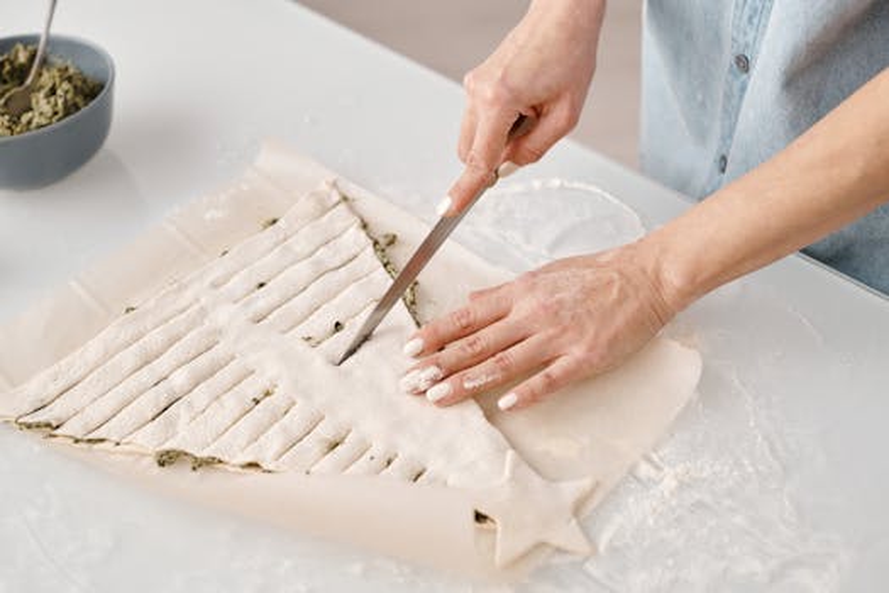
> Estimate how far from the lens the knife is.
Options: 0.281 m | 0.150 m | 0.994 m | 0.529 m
0.994 m
